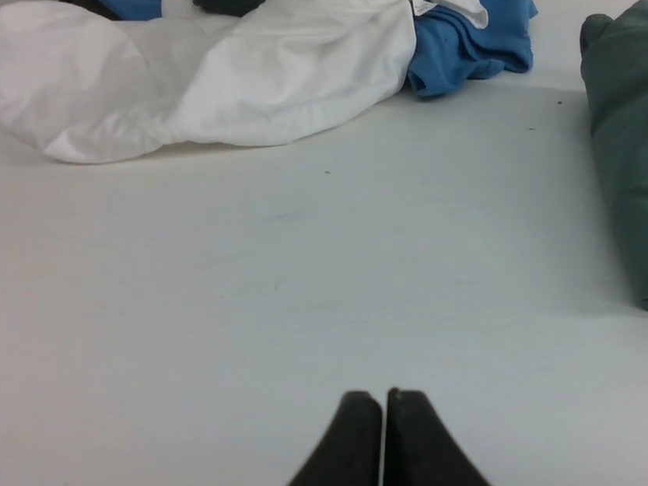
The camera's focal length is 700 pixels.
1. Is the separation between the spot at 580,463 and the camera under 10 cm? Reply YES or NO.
NO
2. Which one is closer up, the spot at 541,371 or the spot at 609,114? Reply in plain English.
The nearer to the camera, of the spot at 541,371 and the spot at 609,114, is the spot at 541,371.
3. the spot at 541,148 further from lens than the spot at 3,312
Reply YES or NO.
YES
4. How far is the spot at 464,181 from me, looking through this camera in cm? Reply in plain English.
The image puts the spot at 464,181 at a depth of 41.2 cm.
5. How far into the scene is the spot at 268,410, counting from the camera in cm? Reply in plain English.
Judging by eye, the spot at 268,410 is 28.5 cm from the camera.
